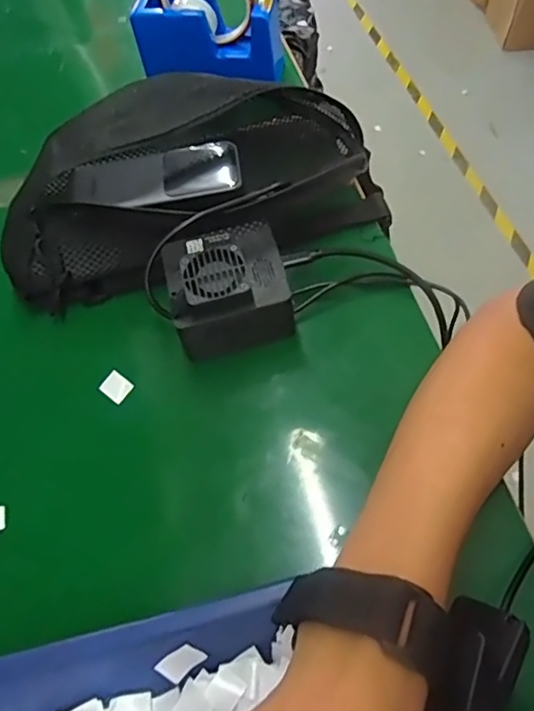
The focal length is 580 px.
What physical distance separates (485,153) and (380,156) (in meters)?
0.297

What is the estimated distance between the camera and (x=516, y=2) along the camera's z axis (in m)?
1.611

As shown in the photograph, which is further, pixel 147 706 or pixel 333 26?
pixel 333 26

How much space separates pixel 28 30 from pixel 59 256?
41.0cm

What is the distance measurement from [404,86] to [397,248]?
70.6 cm

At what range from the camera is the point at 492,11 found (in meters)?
1.680

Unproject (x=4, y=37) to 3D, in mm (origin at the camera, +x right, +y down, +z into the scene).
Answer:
(-306, -371, 646)

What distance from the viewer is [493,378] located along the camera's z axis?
29.8 cm

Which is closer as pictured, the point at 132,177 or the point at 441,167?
the point at 132,177

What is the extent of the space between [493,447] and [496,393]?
0.029m

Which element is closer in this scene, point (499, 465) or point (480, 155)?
point (499, 465)

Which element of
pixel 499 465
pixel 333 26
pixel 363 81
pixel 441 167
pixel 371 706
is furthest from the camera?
pixel 333 26

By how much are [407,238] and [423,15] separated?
3.519ft

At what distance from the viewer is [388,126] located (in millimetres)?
1571

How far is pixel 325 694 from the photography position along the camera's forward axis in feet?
0.659

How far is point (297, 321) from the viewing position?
41.1 centimetres

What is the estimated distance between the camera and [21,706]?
30.0cm

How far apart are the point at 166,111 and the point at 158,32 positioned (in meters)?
0.136

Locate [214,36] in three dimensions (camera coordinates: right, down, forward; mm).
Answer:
(-51, -306, 520)

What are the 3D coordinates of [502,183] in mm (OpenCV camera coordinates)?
(621, -456, 1441)

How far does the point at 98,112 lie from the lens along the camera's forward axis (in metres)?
0.444

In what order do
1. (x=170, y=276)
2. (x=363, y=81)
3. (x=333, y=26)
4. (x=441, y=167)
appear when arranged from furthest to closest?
(x=333, y=26)
(x=363, y=81)
(x=441, y=167)
(x=170, y=276)

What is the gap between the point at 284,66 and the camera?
557 mm
